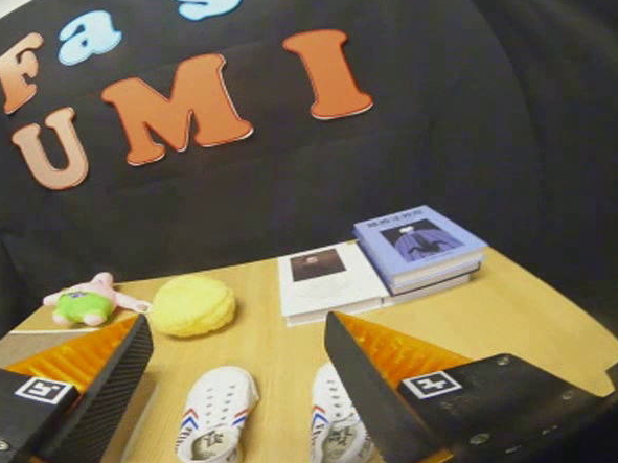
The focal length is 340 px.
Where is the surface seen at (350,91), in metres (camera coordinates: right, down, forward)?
(0.124, -0.413, 0.825)

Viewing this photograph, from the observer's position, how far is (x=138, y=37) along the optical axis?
70.6cm

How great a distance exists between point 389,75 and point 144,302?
91.0cm

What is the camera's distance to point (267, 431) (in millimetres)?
342

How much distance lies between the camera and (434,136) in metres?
0.884

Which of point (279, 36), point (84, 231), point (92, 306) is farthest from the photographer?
point (84, 231)

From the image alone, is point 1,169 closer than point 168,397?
No

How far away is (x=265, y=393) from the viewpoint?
1.340 feet

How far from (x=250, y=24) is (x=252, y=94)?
0.747ft

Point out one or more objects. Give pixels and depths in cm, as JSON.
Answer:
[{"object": "wooden table", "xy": [500, 324], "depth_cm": 43.1}, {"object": "small plush toy", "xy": [90, 302], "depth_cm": 60.4}, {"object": "yellow sponge-like ball", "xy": [191, 305], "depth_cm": 52.9}]

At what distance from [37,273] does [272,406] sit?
1.092 meters

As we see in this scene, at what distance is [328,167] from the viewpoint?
89.8 centimetres

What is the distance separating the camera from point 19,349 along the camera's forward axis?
0.531 meters

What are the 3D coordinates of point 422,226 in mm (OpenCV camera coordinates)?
(221, -8, 636)

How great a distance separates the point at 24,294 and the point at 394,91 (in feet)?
4.990

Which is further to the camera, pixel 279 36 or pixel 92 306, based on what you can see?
pixel 279 36

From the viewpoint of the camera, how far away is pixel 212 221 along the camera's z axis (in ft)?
3.041

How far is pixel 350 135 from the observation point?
34.24 inches
